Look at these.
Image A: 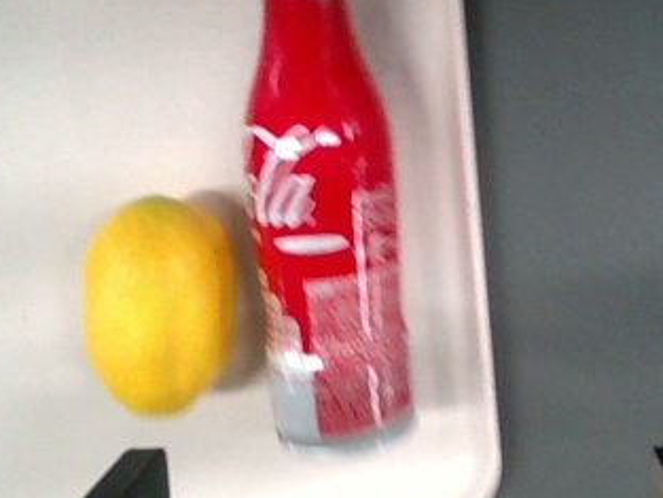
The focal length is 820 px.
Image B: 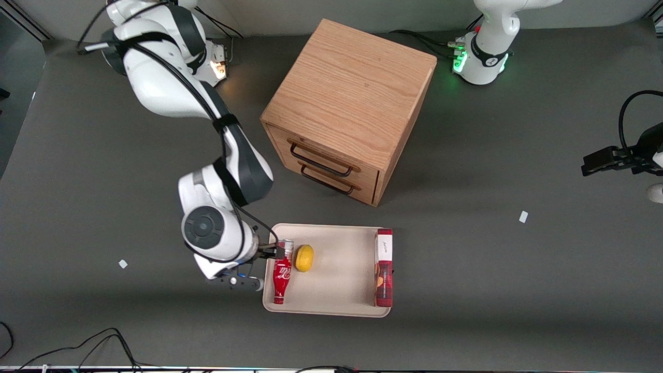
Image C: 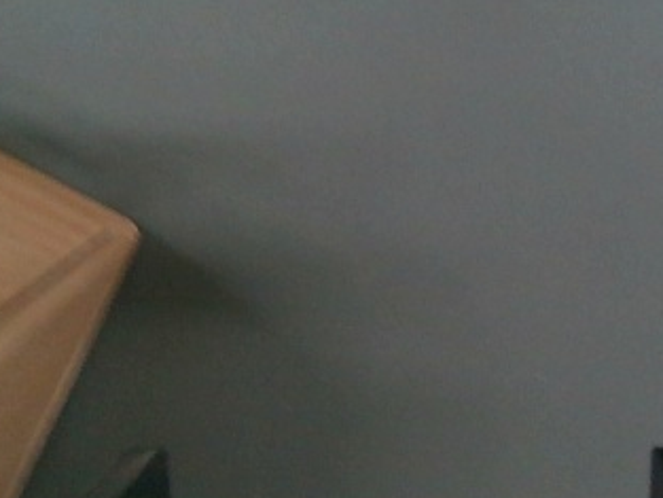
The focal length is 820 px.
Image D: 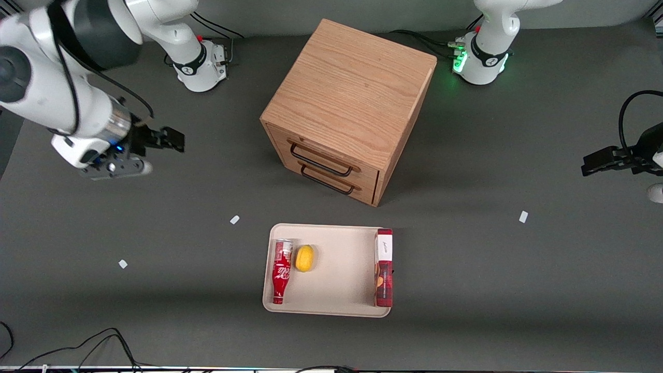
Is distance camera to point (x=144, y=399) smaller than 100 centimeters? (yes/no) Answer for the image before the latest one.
yes
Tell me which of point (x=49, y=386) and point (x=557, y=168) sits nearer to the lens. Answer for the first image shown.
point (x=557, y=168)
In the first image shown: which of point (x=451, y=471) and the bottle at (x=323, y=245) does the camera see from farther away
point (x=451, y=471)
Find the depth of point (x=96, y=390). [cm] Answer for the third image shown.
61.5
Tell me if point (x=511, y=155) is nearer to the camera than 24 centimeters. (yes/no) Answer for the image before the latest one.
no
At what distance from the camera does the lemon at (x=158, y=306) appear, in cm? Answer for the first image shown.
28.7
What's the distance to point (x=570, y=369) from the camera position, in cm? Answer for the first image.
32.5
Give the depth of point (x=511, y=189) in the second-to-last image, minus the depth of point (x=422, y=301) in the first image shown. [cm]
18.1
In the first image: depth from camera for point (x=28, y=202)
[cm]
34.0
